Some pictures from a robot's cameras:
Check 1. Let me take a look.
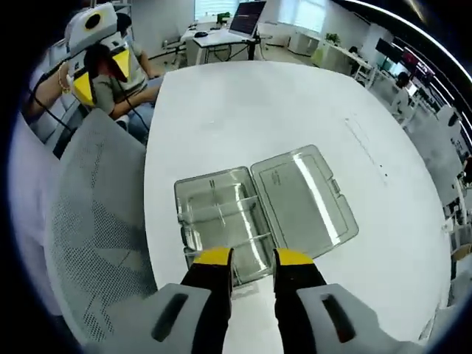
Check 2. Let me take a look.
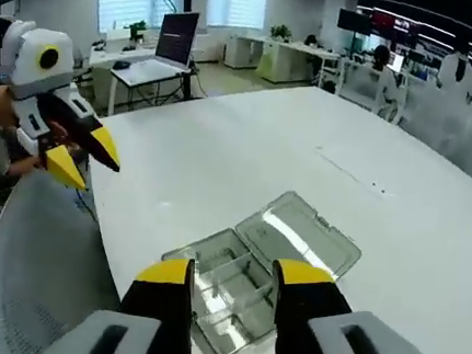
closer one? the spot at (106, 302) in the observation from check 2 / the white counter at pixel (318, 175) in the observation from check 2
spot at (106, 302) in the observation from check 2
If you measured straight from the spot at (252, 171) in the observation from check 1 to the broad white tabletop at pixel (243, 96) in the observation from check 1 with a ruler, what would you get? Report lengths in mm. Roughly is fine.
297
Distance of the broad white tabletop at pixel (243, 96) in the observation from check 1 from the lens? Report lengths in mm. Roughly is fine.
417
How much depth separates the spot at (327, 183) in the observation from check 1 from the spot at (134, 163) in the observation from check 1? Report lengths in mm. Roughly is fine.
55
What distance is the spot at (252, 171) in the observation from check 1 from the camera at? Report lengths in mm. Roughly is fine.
241
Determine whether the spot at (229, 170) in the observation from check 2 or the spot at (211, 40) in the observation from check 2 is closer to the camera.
spot at (229, 170) in the observation from check 2
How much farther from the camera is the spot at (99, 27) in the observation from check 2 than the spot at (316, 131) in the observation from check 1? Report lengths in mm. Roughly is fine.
2616
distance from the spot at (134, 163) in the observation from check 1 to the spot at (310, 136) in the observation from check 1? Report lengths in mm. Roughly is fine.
416
